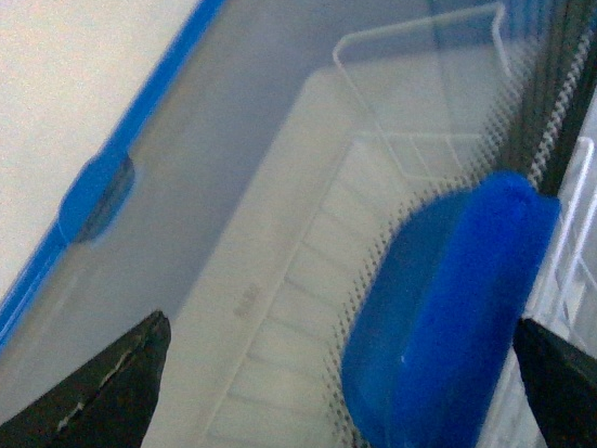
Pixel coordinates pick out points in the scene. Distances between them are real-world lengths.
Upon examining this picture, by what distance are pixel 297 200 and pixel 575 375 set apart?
36.5 centimetres

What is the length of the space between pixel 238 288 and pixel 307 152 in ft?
0.491

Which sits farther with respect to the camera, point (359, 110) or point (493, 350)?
point (359, 110)

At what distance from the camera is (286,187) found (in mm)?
426

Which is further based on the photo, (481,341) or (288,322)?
(288,322)

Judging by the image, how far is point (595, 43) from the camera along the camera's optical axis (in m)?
0.129

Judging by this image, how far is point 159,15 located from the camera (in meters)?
0.392

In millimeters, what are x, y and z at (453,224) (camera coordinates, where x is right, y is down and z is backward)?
(33, 0, -93)

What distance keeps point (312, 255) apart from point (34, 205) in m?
0.252

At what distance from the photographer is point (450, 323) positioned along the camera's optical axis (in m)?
0.092

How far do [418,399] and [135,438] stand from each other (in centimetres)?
5.9

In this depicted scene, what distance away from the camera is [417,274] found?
0.304ft

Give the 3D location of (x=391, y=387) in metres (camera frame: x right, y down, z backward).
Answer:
(0.019, 0.034, -0.087)

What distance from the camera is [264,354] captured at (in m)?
0.422

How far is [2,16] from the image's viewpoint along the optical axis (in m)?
0.326

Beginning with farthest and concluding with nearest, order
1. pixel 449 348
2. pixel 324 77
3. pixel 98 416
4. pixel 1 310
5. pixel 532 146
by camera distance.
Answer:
pixel 324 77, pixel 1 310, pixel 532 146, pixel 449 348, pixel 98 416

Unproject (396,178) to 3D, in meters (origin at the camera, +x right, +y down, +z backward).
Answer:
(0.110, -0.051, -0.491)

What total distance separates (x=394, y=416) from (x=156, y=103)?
32.9 centimetres

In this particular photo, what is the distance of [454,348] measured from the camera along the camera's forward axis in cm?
9.3

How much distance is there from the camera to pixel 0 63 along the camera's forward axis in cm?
32.7

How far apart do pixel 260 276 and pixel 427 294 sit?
0.336m

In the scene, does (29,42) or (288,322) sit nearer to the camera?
(29,42)

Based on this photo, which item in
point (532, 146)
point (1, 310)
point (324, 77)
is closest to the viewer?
point (532, 146)
